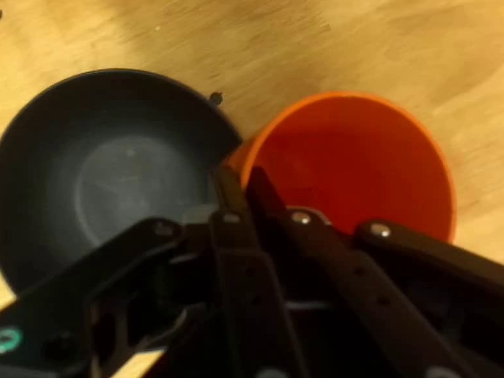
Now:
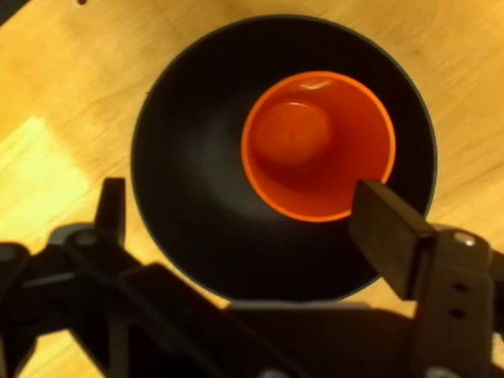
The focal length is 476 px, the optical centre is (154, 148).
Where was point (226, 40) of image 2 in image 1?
[97, 84]
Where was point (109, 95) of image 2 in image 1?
[3, 111]
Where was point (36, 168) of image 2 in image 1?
out of view
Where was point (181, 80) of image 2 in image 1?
[54, 113]
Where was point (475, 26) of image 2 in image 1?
hidden
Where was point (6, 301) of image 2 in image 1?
on the gripper
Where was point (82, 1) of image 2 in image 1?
out of view
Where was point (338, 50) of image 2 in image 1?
[199, 117]
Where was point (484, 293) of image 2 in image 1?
on the gripper
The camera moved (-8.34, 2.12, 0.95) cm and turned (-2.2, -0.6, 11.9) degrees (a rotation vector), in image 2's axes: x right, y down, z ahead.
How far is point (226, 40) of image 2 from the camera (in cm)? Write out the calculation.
Same point in image 1: (97, 84)
Lens distortion: small
With the camera's turn undone = (97, 84) rotated by (2.2, 0.6, -11.9) degrees = (88, 78)
Parallax in x = 88 - 226 = -138 px
Pixels from centre = 88 - 154 = -66 px
Depth = (focal length · move right - pixels from centre · move ahead) / parallax = (476 · (-8.34) - (-66) · 0.95) / (-138) = (-3969.84 - (-62.7)) / (-138) = -3907.14 / (-138) = 28.3 cm
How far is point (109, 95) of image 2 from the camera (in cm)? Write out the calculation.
Same point in image 1: (3, 111)
Lens distortion: small
With the camera's turn undone = (3, 111) rotated by (2.2, 0.6, -11.9) degrees = (2, 124)
Parallax in x = 2 - 109 = -107 px
Pixels from centre = 2 - 154 = -152 px
Depth = (focal length · move right - pixels from centre · move ahead) / parallax = (476 · (-8.34) - (-152) · 0.95) / (-107) = (-3969.84 - (-144.4)) / (-107) = -3825.44 / (-107) = 35.8 cm
